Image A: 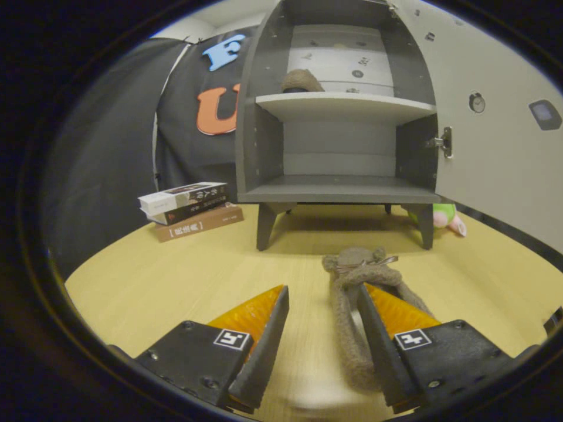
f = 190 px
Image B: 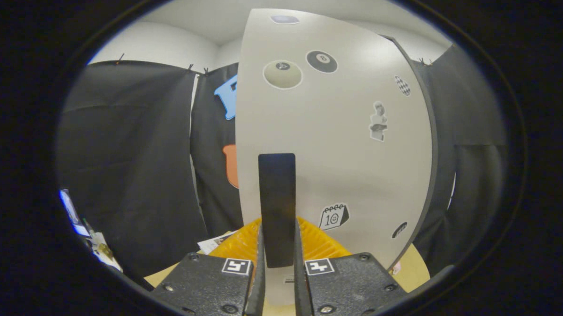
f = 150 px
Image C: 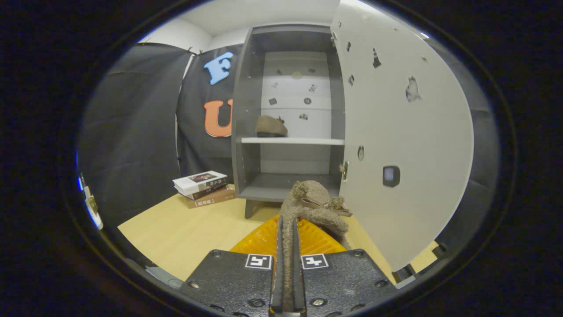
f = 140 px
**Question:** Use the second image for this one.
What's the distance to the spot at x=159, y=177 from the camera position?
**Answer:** About 766 millimetres

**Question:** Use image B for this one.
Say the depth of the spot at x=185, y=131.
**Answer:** About 947 millimetres

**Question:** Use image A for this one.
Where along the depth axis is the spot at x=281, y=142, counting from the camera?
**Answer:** About 490 millimetres

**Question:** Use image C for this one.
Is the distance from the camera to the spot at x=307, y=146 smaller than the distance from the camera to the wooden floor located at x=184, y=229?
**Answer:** No

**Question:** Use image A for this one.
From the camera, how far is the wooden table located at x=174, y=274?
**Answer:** About 290 millimetres

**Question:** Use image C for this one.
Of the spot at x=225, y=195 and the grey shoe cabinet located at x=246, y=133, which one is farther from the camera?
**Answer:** The spot at x=225, y=195

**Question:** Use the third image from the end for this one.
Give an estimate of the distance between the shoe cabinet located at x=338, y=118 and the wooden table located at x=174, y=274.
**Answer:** About 518 millimetres

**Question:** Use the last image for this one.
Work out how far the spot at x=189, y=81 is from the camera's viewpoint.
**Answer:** About 802 millimetres

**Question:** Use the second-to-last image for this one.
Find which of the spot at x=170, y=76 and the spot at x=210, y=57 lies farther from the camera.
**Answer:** The spot at x=210, y=57

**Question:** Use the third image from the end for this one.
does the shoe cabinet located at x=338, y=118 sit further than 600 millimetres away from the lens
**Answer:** No

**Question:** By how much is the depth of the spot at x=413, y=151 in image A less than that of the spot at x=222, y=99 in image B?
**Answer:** 625 millimetres

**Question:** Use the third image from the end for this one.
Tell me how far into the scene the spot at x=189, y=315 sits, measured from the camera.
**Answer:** About 195 millimetres

